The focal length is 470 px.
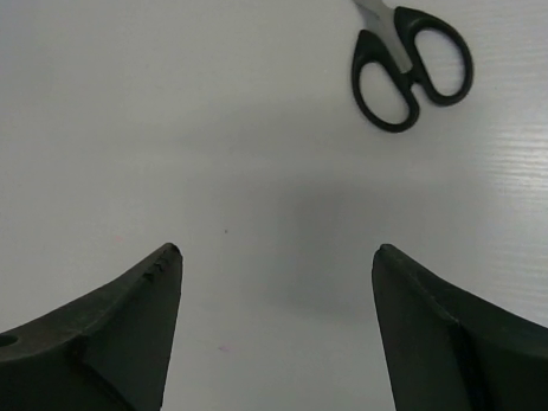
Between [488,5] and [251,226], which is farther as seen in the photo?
[251,226]

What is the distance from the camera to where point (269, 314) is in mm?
299

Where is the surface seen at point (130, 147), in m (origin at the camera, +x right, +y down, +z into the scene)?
(-0.100, -0.041, 0.325)

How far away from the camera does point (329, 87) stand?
0.883ft

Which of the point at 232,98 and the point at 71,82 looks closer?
the point at 232,98

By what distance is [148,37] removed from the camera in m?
0.31

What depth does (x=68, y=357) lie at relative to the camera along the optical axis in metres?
0.07

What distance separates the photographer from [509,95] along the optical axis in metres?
0.23

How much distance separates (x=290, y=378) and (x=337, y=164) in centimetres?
13.9

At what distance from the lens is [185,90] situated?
0.30m

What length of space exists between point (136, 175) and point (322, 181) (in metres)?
0.13

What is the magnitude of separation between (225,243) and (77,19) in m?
0.20

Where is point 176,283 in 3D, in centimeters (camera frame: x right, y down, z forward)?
(-3.0, 2.4, 14.7)

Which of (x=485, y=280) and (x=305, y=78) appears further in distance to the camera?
(x=305, y=78)

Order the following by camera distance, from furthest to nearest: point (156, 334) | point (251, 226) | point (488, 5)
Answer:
1. point (251, 226)
2. point (488, 5)
3. point (156, 334)

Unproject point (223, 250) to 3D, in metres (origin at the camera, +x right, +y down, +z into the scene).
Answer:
(-0.033, 0.029, 0.306)

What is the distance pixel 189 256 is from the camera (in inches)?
12.44

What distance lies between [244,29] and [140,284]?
218 millimetres

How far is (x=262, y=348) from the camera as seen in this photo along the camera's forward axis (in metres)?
0.30

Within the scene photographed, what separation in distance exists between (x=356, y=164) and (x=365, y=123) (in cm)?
2.4

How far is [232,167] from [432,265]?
0.13 meters

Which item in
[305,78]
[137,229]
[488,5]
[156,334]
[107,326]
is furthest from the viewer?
[137,229]

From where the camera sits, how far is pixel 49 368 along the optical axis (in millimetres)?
67
